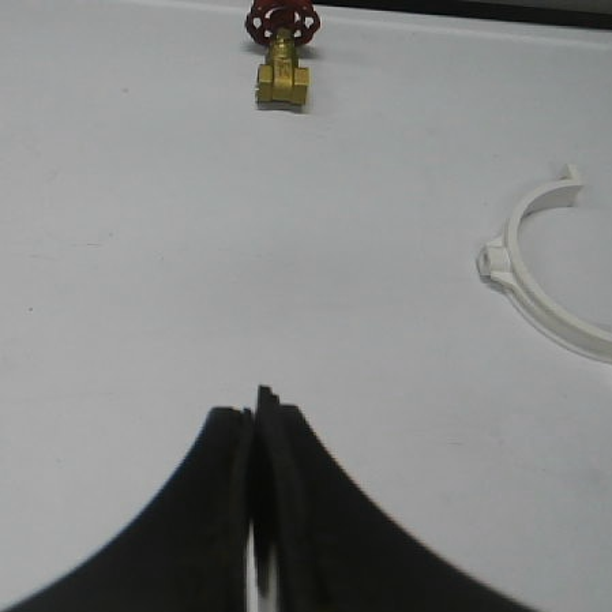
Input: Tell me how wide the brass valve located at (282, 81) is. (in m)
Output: 0.029 metres.
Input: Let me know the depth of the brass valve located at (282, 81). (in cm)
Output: 44.9 centimetres.
